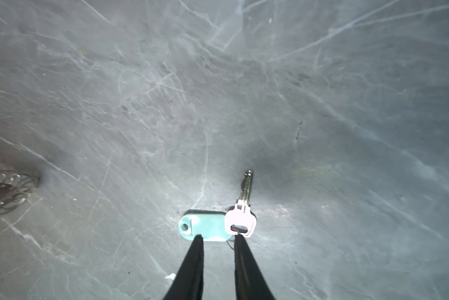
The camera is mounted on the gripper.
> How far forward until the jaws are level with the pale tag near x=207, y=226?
about 4.3 cm
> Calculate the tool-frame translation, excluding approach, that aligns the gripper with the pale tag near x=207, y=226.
left 1.1 cm, down 3.8 cm
